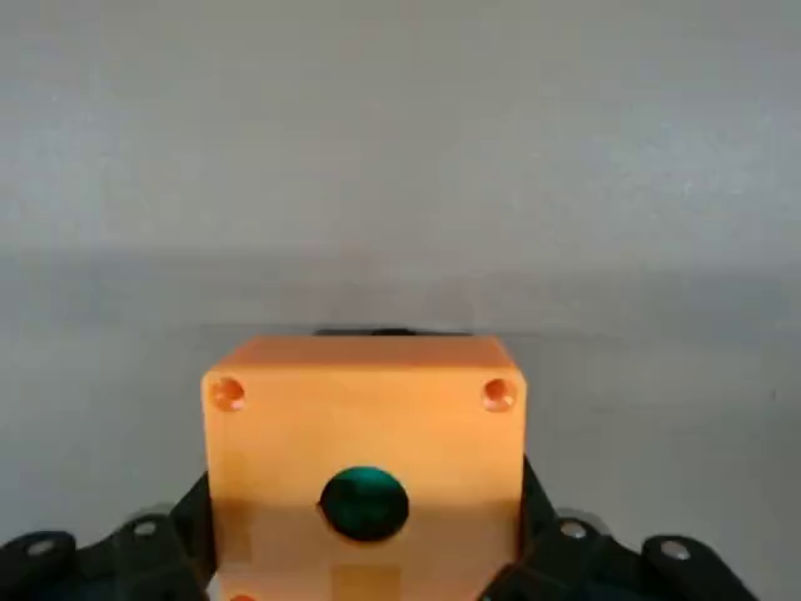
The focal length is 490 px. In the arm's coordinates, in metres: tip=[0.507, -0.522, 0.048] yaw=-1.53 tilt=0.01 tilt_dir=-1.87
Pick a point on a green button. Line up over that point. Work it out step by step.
Green button: at (363, 505)
Going straight down, the gripper lands at: (376, 464)
Gap right in the picture ~ -0.002 m
Gap up in the picture ~ 0.006 m (measured parallel to the ground, though from here the point appears below the landing spot)
Picture right, in the arm's axes = (cos(yaw), sin(yaw)) = (cos(-1.53), sin(-1.53)) = (0.041, -0.999)
Picture up, in the arm's axes = (-sin(yaw), cos(yaw)) = (0.999, 0.041)
Move = gap right * picture right + gap up * picture up = -0.002 * (0.041, -0.999) + 0.006 * (0.999, 0.041) = (0.006, 0.002) m
New position = tip + move = (0.507, -0.522) + (0.006, 0.002) = (0.513, -0.520) m
Distance to move = sqrt(0.006**2 + 0.002**2) = 0.006 m
Lined up to begin with (within 0.02 m)? 0.006 < 0.02, so yes
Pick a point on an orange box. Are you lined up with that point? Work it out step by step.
Orange box: at (363, 440)
Going straight down, the gripper lands at: (376, 464)
Gap right in the picture ~ -0.001 m
Gap up in the picture ~ 0.024 m
Picture right, in the arm's axes = (cos(yaw), sin(yaw)) = (cos(-1.53), sin(-1.53)) = (0.041, -0.999)
Picture up, in the arm's axes = (-sin(yaw), cos(yaw)) = (0.999, 0.041)
Move = gap right * picture right + gap up * picture up = -0.001 * (0.041, -0.999) + 0.024 * (0.999, 0.041) = (0.024, 0.002) m
New position = tip + move = (0.507, -0.522) + (0.024, 0.002) = (0.531, -0.520) m
Distance to move = sqrt(0.024**2 + 0.002**2) = 0.024 m
Lined up (within 0.02 m)? 0.024 >= 0.02, so no
